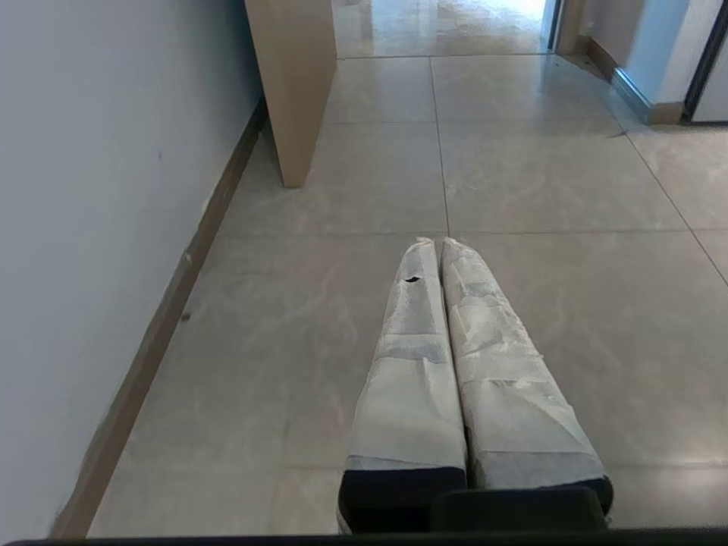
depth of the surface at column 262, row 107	176.7 cm.
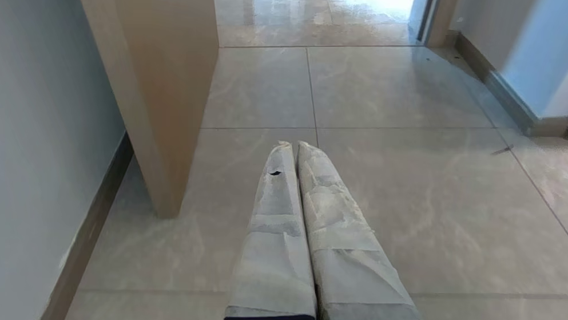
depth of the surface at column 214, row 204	104.2 cm.
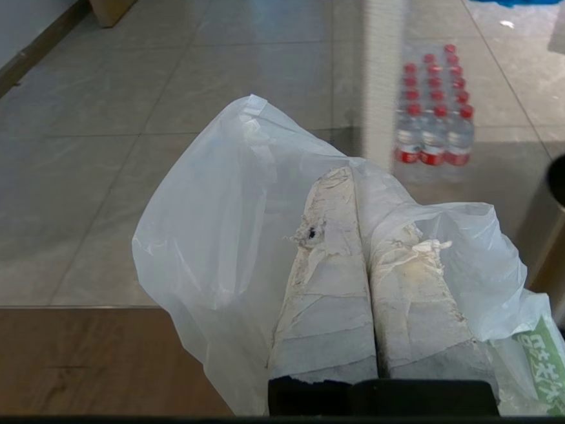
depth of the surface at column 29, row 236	110.8 cm.
